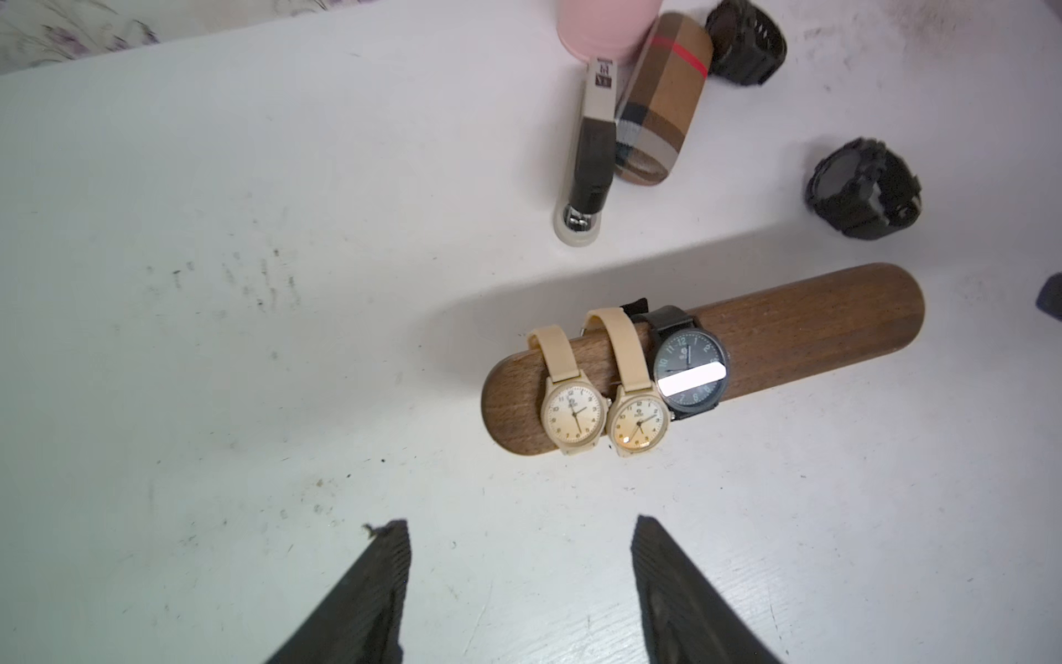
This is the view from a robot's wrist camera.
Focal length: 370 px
<question>How wide is the black-dial watch seen at (691, 363) where the fingers would close on it? (in millimeters)</question>
<answer>38 millimeters</answer>
<question>How far do you reckon the black-dial watch seen at (691, 363) is from the outer beige watch seen at (573, 404)? (in millimeters)</question>
<answer>64 millimeters</answer>
<question>From this vantage point, how far off is the black-dial watch seen at (691, 363)? (in millimeters)</question>
<answer>187 millimeters</answer>
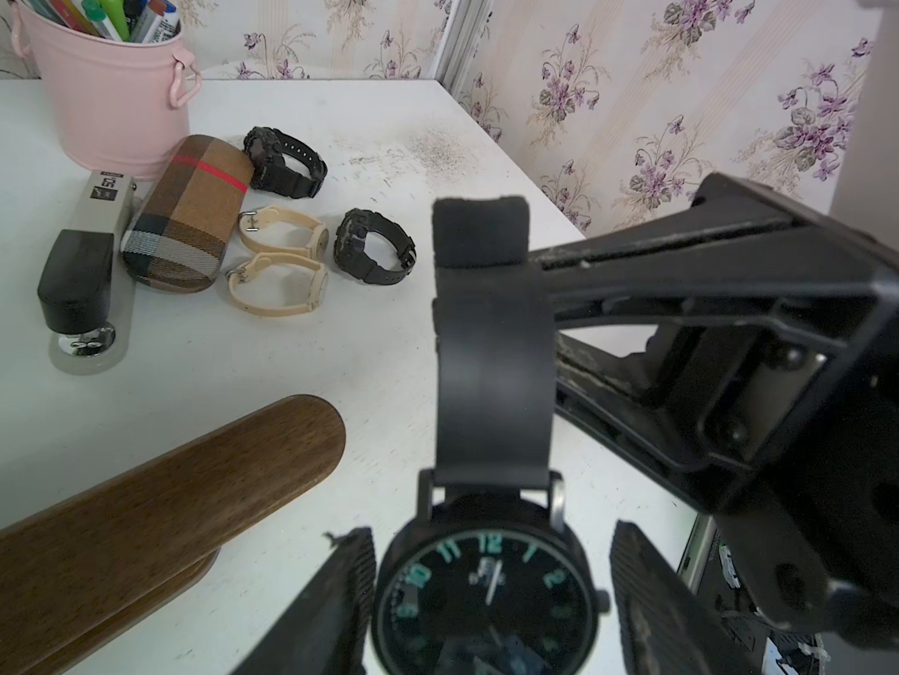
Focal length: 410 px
<question>How wide is the black watch seen at (360, 221) where the fingers would close on it? (in millimeters)</question>
<answer>84 millimeters</answer>
<question>How far do you reckon the black watch seen at (360, 221) is from the black strap seen at (494, 353)? (in millimeters)</question>
<answer>354 millimeters</answer>
<question>From this vantage point, how far off is the black strap seen at (494, 353)? (in millimeters)</question>
<answer>68 millimeters</answer>
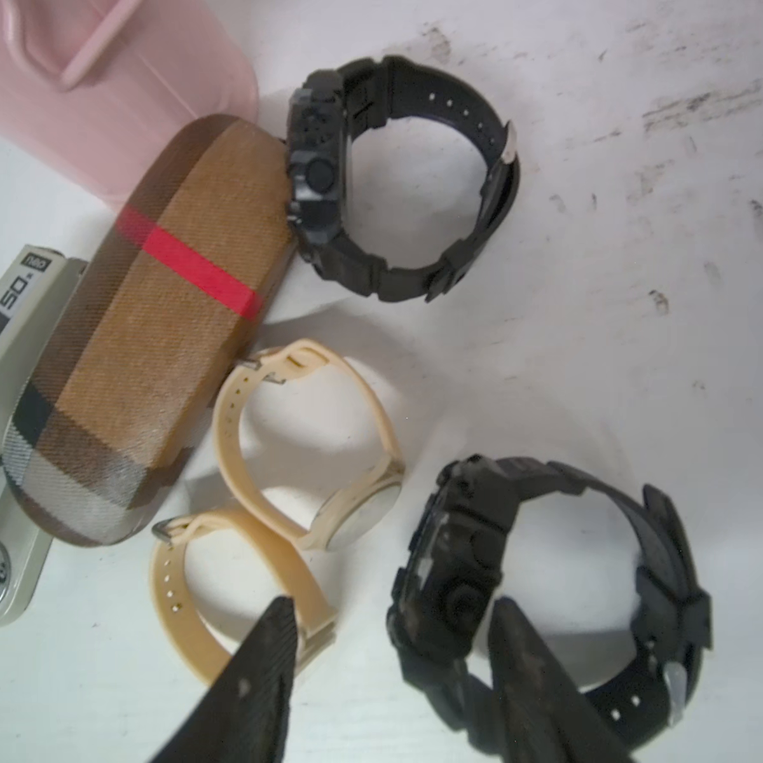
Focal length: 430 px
<question>How wide is the tan plaid case where the fingers would close on it? (in millimeters)</question>
<answer>58 millimeters</answer>
<question>How far do you reckon the tan plaid case seen at (159, 322) is from the tan watch seen at (295, 361)? (in millimeters)</question>
<answer>48 millimeters</answer>
<question>From this vantage point, how far off is the tan watch seen at (295, 361)? (in millimeters)</question>
<answer>163 millimeters</answer>
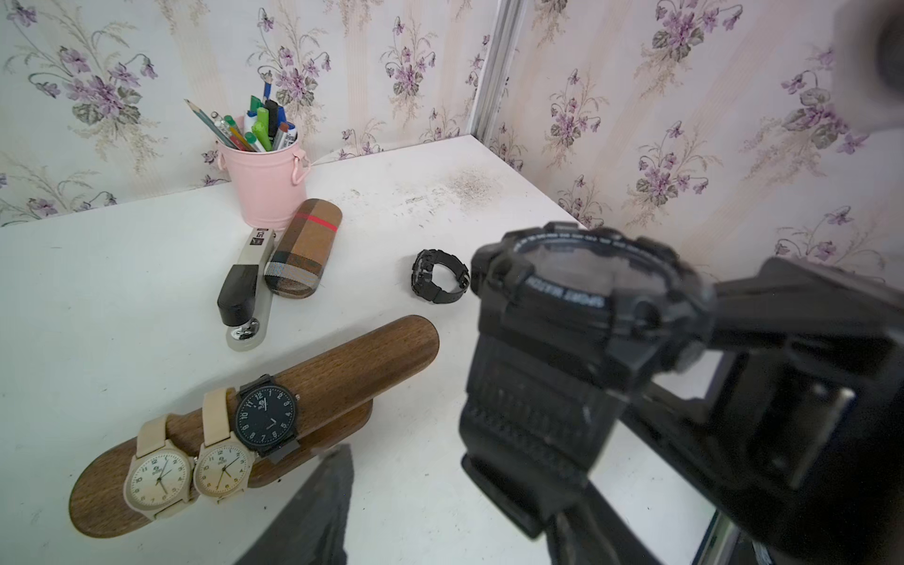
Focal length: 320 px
<question>How far do you reckon the chunky black sport watch seen at (425, 287) is from the stapler seen at (246, 297)? (in millimeters)</question>
<answer>195 millimeters</answer>
<question>From this vantage point, how far off is the stapler? (in millimeters)</question>
<answer>316 millimeters</answer>
